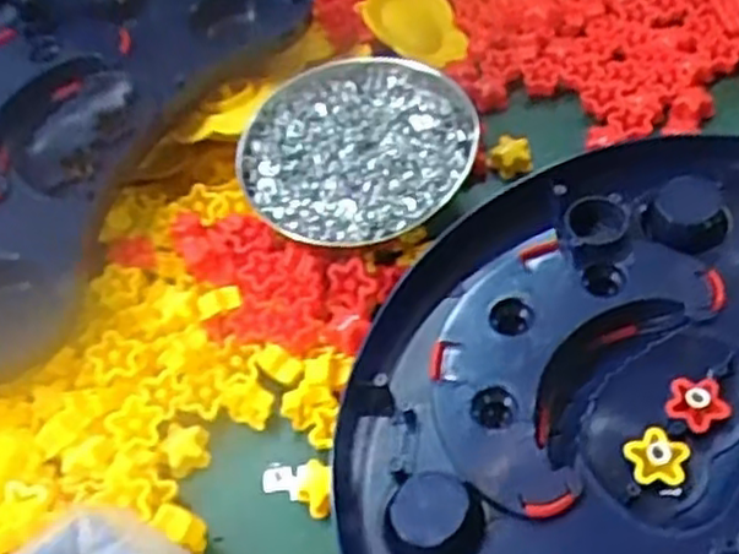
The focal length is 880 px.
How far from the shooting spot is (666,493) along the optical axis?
37.5 centimetres

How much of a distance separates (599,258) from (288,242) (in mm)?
159

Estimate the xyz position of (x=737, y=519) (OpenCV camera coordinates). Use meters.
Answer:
(0.149, 0.098, 0.351)

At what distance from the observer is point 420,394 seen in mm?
407

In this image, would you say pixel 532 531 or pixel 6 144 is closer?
pixel 532 531

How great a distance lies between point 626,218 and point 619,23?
208 mm

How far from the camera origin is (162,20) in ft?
1.822

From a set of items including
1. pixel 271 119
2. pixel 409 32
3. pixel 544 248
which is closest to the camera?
pixel 544 248

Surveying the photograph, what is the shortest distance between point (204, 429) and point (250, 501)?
4.3 centimetres

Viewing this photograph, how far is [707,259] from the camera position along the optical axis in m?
0.432

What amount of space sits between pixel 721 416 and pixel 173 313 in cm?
27.0

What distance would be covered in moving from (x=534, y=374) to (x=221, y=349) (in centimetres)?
15.9

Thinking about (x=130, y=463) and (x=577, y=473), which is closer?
(x=577, y=473)

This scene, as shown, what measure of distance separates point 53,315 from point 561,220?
0.884 ft

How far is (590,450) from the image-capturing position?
1.273 feet

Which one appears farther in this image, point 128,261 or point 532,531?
point 128,261

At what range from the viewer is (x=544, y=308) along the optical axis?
1.391ft

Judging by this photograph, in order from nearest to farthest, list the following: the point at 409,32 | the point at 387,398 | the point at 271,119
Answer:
the point at 387,398, the point at 271,119, the point at 409,32

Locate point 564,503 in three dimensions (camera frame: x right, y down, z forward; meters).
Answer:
(0.081, 0.094, 0.361)

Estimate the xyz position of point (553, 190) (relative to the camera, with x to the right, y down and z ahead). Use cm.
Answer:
(9.5, -4.4, 44.9)

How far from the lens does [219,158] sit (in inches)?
20.57

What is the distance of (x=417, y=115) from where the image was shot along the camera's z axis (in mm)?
494

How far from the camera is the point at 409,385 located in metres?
0.409
